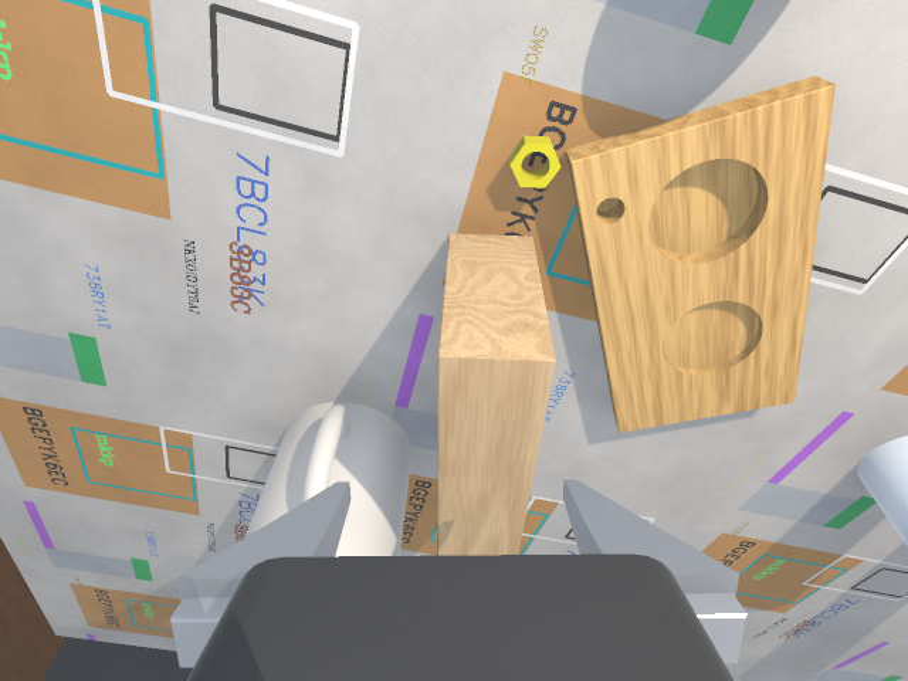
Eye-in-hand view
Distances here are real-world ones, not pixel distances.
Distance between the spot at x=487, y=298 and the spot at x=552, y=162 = 5.6 centimeters
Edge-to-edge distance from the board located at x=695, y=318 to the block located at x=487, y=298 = 1.9 centimeters
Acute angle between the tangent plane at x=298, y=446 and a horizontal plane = 89°
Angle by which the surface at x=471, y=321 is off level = 90°
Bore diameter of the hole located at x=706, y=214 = 4.2 centimeters
